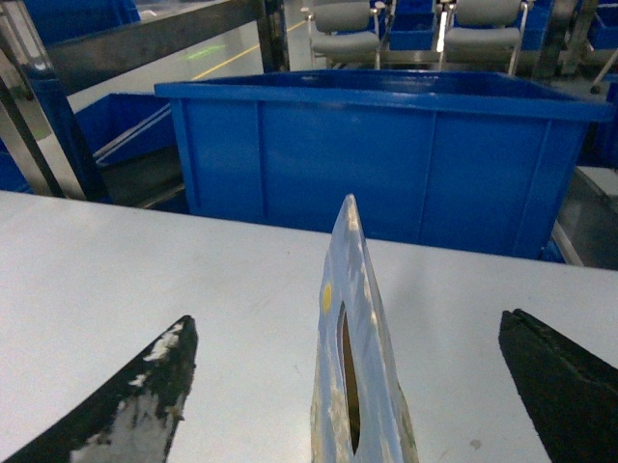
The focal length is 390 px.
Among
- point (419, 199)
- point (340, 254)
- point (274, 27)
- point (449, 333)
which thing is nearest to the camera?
point (340, 254)

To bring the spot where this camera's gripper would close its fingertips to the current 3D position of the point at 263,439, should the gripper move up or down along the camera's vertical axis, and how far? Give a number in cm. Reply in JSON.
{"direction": "down", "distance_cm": 10.2}

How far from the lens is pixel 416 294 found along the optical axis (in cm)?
32.7

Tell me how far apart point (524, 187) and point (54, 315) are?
45.3cm

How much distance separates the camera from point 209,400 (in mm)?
259

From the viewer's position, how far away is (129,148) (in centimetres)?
114.4

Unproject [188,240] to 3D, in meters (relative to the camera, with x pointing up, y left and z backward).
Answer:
(-0.003, 0.135, -0.404)

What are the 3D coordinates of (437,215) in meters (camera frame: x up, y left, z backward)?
(0.025, -0.131, -0.426)

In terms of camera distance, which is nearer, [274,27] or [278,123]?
[278,123]

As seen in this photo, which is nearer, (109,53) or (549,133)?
(549,133)

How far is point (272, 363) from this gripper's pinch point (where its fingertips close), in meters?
0.198

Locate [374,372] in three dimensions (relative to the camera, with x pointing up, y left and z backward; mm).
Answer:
(-33, -13, -94)

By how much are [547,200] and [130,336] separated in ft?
1.329

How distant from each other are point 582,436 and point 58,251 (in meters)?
0.465

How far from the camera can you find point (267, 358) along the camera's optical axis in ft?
0.936

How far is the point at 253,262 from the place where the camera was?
373 millimetres

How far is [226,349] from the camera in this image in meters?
0.293

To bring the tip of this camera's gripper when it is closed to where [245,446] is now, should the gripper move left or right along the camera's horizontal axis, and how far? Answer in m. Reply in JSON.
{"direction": "left", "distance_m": 0.053}

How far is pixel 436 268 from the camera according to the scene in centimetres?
34.8

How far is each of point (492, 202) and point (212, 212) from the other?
345 millimetres

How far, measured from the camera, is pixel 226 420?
0.248 meters

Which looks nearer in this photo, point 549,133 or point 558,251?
point 549,133

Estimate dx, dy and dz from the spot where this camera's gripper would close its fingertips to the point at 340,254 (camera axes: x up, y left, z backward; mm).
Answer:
(17, 0, -46)

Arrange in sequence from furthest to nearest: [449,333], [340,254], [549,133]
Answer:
[549,133], [449,333], [340,254]

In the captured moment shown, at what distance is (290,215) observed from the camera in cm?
48.5

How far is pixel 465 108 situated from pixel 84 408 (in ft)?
1.226

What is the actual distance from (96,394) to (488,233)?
41.6 centimetres
